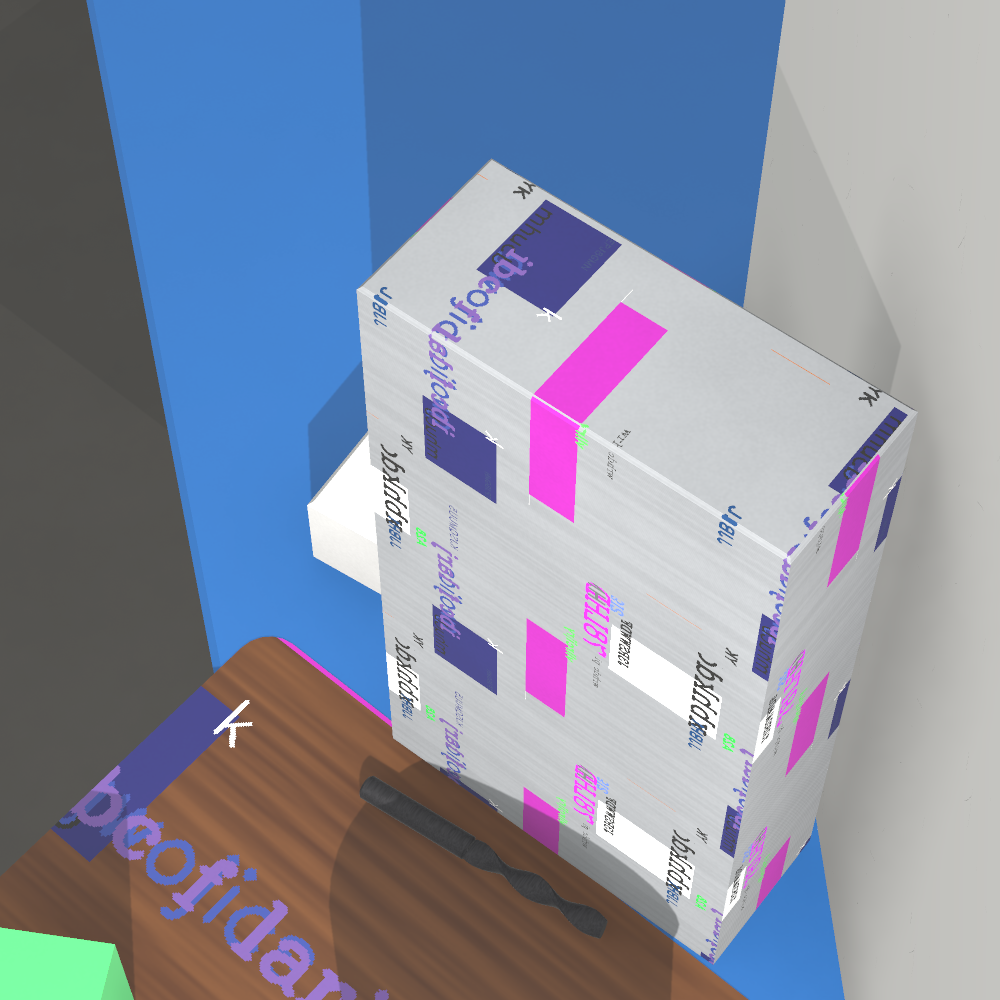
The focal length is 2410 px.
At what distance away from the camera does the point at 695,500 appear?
1.332 feet

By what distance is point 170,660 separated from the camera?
4.558 feet

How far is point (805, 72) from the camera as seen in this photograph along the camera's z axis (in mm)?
520

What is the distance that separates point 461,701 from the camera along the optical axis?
1.750 feet

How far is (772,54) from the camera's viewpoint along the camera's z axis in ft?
2.29

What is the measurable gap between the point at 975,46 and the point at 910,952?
0.601 feet

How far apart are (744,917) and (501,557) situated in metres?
0.13

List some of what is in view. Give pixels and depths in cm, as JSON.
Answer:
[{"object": "box", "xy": [618, 547], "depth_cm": 43.5}]

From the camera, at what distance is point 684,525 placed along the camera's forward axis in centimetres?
41.4

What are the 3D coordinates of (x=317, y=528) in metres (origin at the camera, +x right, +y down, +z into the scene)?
(-0.045, 0.007, 0.591)

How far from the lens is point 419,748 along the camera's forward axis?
57.0cm

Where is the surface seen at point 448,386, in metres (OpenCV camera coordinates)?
(-0.009, -0.020, 0.434)

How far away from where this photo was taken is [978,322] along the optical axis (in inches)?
14.94

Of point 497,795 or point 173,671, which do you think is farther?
point 173,671

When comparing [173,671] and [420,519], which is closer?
[420,519]

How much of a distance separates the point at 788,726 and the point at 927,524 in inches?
2.48

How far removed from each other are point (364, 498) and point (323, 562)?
29 millimetres

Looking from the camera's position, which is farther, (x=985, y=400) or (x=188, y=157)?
(x=188, y=157)
